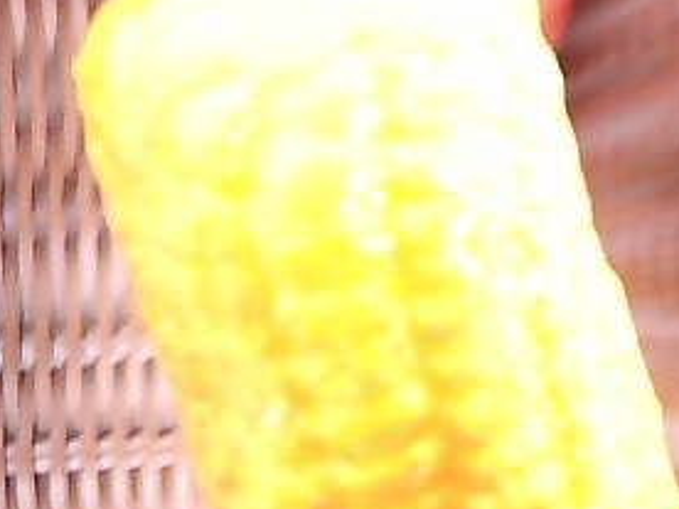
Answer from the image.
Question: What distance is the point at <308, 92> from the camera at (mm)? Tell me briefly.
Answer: About 84 millimetres.

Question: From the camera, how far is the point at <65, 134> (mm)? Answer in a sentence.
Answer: It's 215 millimetres away.

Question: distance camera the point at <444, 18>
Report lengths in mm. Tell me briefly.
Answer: Around 88 millimetres.

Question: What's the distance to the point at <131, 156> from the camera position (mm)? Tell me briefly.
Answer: Depth: 88 millimetres.

